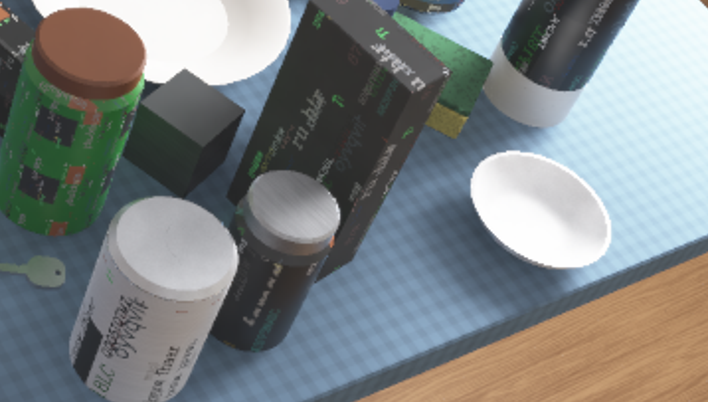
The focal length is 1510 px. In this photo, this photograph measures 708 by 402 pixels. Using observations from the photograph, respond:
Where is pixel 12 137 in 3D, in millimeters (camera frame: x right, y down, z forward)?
(-204, -38, 895)

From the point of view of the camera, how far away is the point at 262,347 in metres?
0.927

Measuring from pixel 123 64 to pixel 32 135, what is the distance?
2.77 inches

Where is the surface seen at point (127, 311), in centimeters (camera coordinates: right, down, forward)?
(-12.3, 6.0, 81.6)

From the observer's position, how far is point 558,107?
3.835 feet

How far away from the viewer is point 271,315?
903 millimetres

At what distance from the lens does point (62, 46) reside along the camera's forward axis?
856mm

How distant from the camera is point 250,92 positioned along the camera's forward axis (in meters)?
1.094

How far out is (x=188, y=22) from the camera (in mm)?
1116

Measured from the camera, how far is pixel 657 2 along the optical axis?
1.356 m

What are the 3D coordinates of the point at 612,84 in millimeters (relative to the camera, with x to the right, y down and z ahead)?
(212, -96, 1251)

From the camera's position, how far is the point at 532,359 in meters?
2.323

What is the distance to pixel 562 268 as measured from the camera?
3.449 feet
